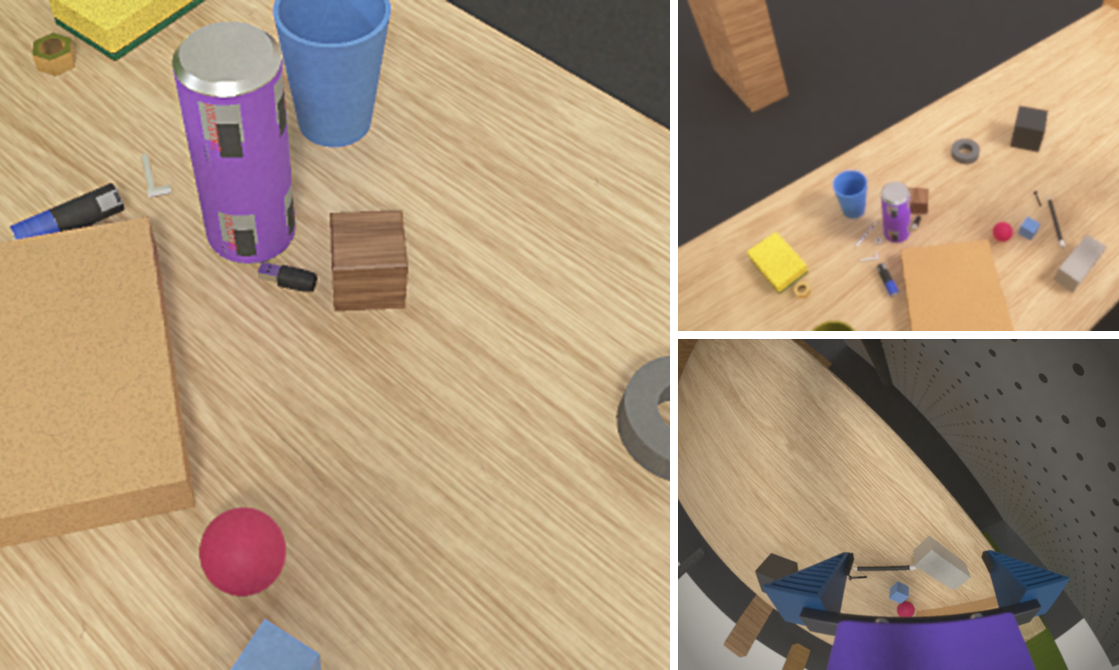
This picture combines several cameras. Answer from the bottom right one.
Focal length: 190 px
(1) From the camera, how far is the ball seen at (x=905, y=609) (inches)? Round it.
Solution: 14
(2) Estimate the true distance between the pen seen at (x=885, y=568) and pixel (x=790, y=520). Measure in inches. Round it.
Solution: 8
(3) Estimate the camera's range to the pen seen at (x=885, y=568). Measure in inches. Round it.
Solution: 13
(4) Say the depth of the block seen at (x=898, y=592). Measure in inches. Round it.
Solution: 13
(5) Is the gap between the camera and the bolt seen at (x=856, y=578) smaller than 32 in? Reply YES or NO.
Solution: YES
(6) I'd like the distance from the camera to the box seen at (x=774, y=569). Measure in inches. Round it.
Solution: 12
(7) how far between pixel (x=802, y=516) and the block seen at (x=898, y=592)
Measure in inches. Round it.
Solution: 9
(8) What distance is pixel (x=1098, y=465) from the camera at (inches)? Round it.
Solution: 4
